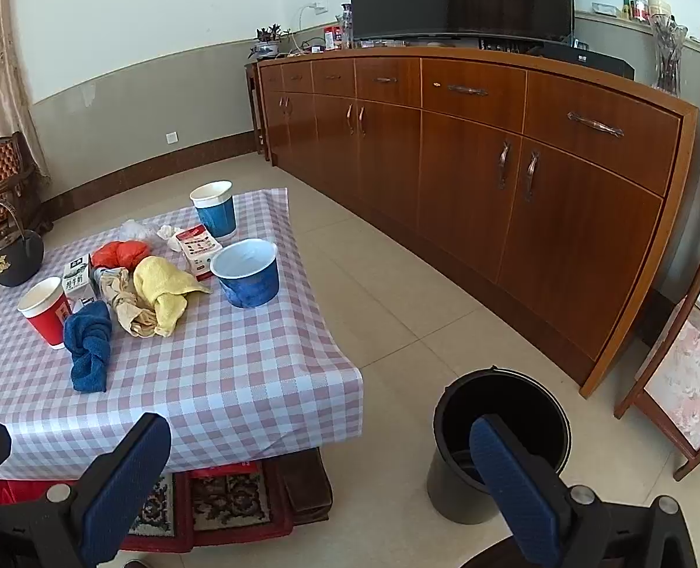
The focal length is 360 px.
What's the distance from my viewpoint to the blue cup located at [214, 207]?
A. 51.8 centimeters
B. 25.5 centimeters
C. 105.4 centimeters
A
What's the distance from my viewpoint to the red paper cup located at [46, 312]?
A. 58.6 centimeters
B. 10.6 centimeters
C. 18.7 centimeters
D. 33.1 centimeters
D
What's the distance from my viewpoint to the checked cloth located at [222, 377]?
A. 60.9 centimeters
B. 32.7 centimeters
B
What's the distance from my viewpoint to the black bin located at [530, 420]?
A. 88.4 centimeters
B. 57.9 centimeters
B
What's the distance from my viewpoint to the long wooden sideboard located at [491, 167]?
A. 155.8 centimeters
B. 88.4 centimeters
B
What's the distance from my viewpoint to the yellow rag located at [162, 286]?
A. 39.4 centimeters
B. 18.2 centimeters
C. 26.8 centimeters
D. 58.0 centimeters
A
